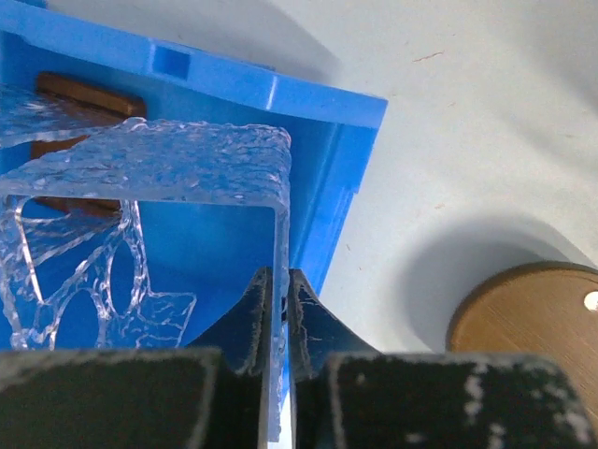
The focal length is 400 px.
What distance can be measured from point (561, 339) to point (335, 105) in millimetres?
180

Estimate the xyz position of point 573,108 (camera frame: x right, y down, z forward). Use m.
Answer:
(0.138, -0.058, 0.204)

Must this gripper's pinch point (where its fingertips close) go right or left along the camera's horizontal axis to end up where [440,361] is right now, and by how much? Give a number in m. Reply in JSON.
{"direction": "right", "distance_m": 0.018}

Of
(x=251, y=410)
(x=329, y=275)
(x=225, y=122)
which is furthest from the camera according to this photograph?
(x=329, y=275)

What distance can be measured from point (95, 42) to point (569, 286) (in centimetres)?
23.3

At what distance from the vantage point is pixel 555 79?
201 mm

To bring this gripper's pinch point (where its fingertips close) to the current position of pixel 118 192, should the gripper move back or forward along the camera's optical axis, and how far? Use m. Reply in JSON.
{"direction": "back", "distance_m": 0.044}

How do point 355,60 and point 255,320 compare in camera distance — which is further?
point 355,60

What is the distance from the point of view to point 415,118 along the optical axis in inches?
8.52

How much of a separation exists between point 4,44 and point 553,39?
29.6cm

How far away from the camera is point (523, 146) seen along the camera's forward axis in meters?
0.213

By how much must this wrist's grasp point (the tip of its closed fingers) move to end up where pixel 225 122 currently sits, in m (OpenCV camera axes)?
(-0.036, -0.078, 0.080)

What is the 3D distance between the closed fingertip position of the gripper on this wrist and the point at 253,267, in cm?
10.9

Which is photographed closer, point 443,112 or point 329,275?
point 443,112

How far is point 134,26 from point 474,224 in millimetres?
222

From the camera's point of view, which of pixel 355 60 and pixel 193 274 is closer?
pixel 355 60

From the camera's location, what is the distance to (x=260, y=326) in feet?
0.290

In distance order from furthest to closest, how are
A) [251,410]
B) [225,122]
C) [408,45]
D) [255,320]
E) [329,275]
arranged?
1. [329,275]
2. [225,122]
3. [408,45]
4. [255,320]
5. [251,410]

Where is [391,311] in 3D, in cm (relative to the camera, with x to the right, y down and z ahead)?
(5.9, 5.5, 25.5)

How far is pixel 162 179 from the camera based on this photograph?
117mm

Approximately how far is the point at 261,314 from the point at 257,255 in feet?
0.521

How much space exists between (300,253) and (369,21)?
12.3 centimetres

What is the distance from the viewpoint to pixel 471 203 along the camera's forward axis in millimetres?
226

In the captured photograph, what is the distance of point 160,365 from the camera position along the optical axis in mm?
33

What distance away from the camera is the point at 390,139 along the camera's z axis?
222 mm

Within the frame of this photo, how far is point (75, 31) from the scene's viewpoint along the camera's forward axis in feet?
0.377

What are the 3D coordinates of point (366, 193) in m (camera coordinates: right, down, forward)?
(0.039, -0.018, 0.233)
